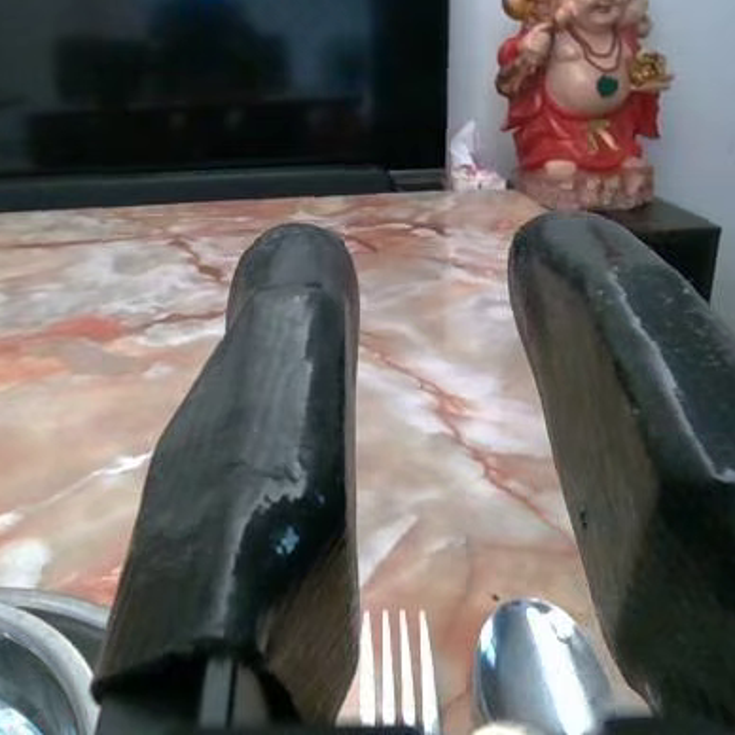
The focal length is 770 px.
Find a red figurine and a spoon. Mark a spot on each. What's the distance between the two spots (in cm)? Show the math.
Red figurine: pixel (578, 88), depth ≈ 140.3 cm
Spoon: pixel (535, 665), depth ≈ 22.5 cm
Gap across the image ≈ 58.6 cm
Depth gap = 140.3 − 22.5 = 117.8 cm
Straight-line distance = √(gap across the image² + depth gap²) = √(58.6² + 117.8²) = 131.6 cm
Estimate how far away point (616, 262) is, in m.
0.08
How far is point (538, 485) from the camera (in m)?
0.34
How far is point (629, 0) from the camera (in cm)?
143.6
